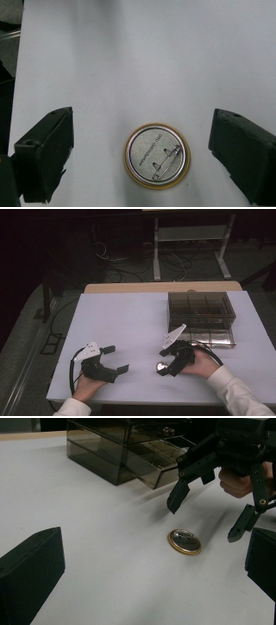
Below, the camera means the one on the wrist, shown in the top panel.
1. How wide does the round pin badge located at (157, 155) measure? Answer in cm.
4.4 centimeters
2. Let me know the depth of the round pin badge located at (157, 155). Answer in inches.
5.2 inches
